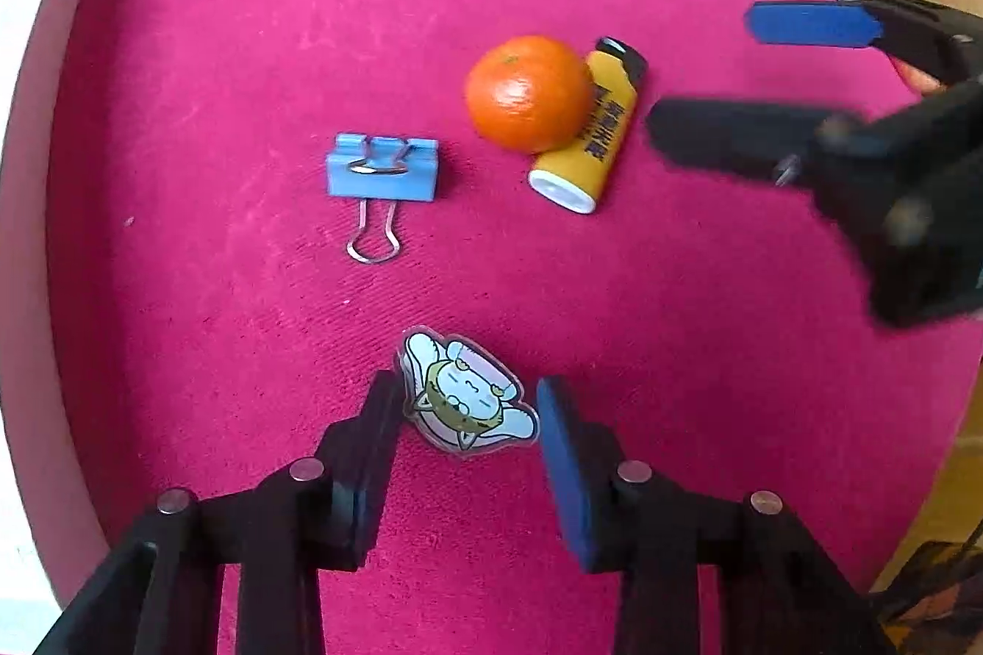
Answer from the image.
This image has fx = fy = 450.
1. Can I get the width of the flat cat charm? A rough figure will do.
3 centimetres
2. Which has the larger depth value, the flat cat charm or the red cloth?
the red cloth
